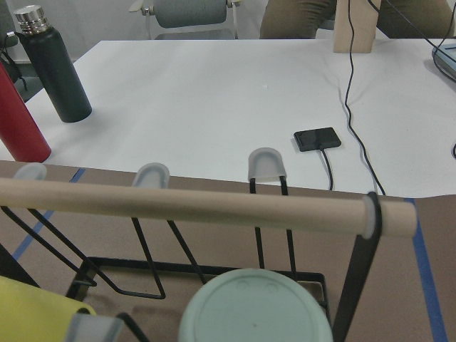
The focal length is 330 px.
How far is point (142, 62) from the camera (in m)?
0.93
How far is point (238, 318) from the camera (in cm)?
12.8
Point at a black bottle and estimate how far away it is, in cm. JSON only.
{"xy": [41, 40], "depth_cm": 61.1}
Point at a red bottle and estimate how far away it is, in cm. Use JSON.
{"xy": [21, 135], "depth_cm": 58.8}
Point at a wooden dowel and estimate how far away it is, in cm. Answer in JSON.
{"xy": [295, 213], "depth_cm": 13.3}
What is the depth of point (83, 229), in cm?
36.9
